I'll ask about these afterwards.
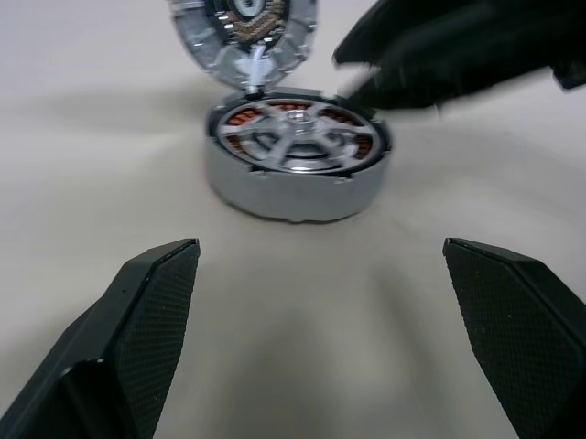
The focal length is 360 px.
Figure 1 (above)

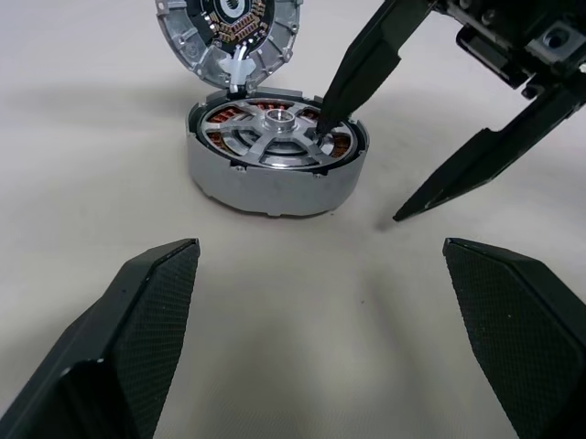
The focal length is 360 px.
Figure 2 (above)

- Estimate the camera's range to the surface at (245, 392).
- 11.0 cm
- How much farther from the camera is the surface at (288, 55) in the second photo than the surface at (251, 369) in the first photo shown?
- 11.4 cm
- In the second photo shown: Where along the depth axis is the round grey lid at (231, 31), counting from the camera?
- 20.5 cm
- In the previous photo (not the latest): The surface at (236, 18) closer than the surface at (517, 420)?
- no
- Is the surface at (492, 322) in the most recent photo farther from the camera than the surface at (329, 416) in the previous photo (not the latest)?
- no
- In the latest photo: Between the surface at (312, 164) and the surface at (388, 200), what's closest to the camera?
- the surface at (312, 164)
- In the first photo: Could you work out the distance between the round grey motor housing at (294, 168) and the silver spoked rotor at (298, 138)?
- 2.2 cm
